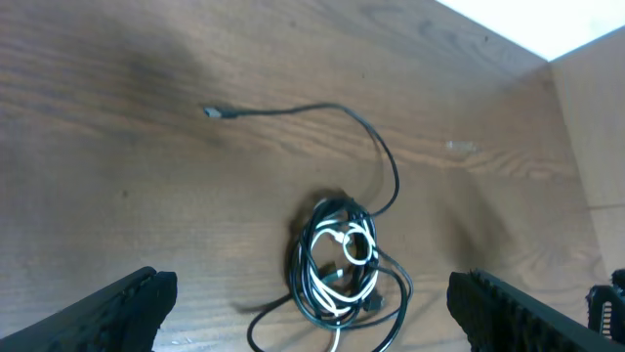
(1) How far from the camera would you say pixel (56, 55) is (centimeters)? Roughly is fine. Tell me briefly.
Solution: In this image, the depth of pixel (56, 55) is roughly 26 centimeters.
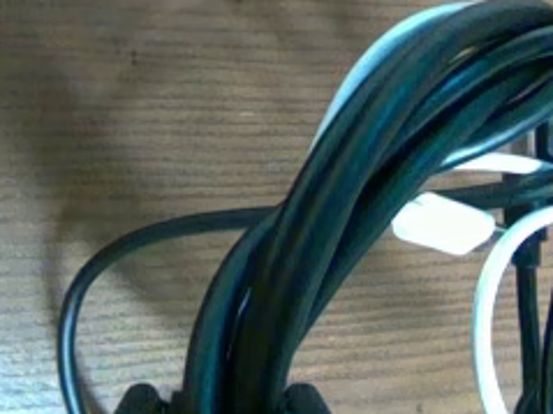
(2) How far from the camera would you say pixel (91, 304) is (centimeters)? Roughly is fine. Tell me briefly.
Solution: In this image, the depth of pixel (91, 304) is roughly 21 centimeters.
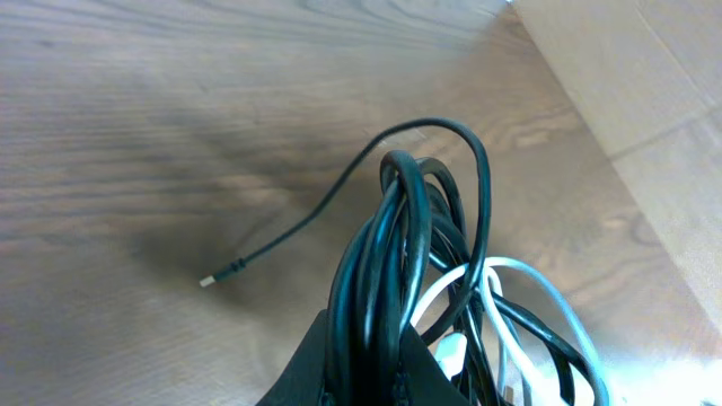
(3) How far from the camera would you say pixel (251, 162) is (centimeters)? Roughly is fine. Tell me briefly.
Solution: In this image, the depth of pixel (251, 162) is roughly 34 centimeters.
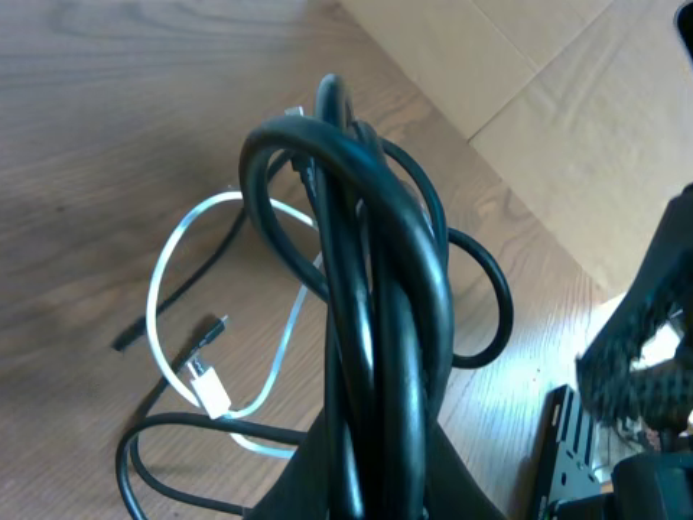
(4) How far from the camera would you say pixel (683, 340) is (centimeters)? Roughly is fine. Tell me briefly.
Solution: In this image, the depth of pixel (683, 340) is roughly 15 centimeters.
